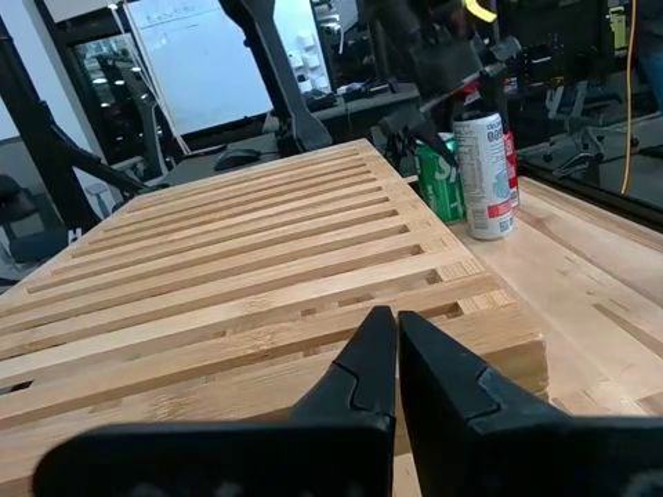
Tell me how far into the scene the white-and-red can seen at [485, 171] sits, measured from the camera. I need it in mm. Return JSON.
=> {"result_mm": 560}
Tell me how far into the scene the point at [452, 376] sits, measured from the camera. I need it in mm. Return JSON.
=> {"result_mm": 69}
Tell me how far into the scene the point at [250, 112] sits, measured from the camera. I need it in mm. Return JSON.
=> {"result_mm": 3235}
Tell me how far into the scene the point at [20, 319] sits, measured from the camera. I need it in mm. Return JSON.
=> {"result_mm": 216}
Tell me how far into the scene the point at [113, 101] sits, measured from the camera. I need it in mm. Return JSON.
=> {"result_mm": 3461}
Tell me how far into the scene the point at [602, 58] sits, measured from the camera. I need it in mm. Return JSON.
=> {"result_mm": 2226}
